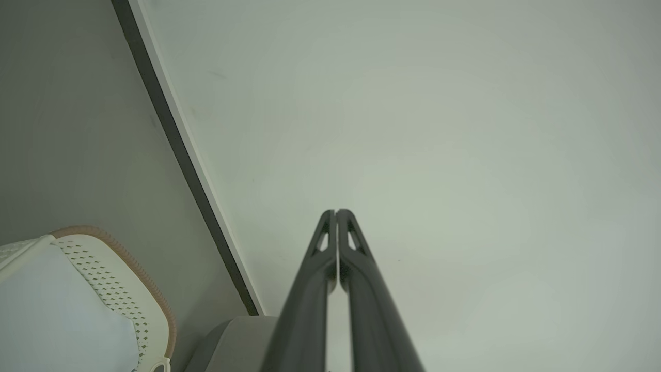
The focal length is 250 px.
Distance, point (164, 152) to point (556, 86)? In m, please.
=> 0.964 metres
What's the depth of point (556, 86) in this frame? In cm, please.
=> 53.6 centimetres
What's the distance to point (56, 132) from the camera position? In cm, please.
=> 40.8 centimetres
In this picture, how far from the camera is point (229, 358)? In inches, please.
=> 23.8 inches
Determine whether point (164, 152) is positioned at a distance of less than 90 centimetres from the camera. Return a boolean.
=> True
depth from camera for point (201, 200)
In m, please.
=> 0.755 metres
